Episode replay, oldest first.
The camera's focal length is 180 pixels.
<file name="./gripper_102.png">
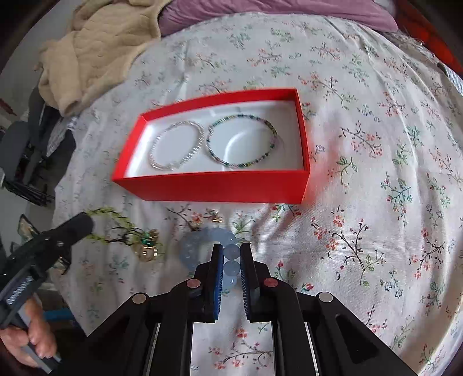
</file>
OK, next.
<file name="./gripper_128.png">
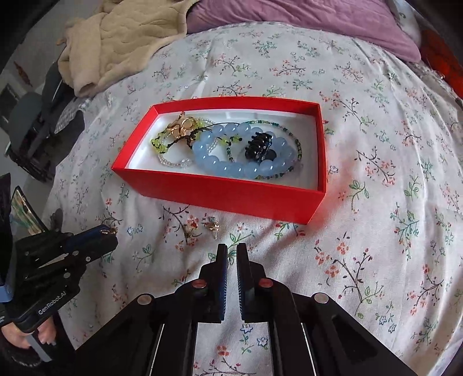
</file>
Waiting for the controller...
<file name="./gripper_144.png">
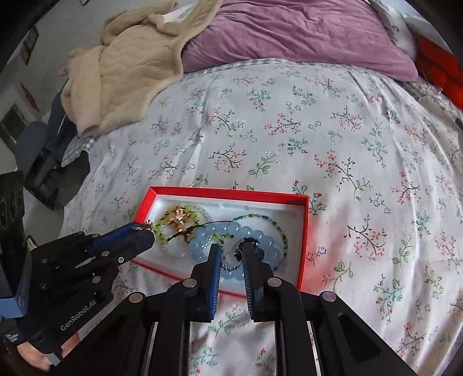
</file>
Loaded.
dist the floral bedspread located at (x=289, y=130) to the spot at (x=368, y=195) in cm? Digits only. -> 15.4
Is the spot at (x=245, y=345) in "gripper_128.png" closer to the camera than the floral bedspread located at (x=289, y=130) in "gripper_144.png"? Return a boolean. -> True
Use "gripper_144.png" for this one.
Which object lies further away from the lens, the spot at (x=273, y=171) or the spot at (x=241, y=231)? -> spot at (x=273, y=171)
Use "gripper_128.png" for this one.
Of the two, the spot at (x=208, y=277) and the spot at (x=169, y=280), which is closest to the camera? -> spot at (x=208, y=277)
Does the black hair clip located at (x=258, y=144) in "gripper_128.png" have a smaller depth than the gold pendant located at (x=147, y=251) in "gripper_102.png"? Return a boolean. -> True
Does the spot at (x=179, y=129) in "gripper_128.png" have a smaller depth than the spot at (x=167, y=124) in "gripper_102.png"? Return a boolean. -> True
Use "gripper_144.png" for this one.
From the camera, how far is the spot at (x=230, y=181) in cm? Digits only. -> 24.1
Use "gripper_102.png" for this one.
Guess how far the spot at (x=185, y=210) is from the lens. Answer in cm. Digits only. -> 18.2
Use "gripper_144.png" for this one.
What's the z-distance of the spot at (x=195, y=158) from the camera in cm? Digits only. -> 27.6
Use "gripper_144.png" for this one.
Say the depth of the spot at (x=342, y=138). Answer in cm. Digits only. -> 21.9
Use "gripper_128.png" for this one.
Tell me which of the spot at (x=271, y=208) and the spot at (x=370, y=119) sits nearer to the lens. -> spot at (x=271, y=208)
